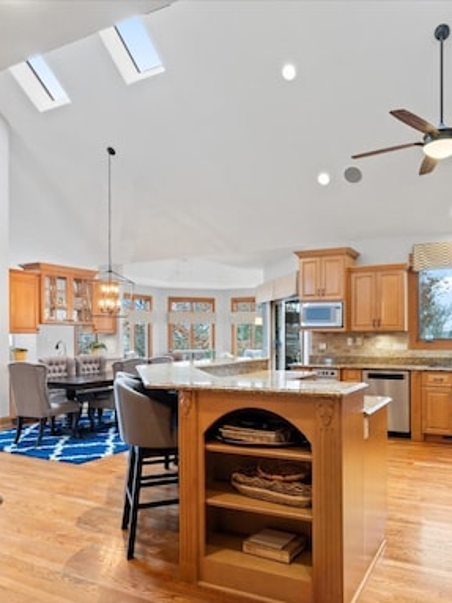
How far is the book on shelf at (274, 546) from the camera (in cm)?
239.6
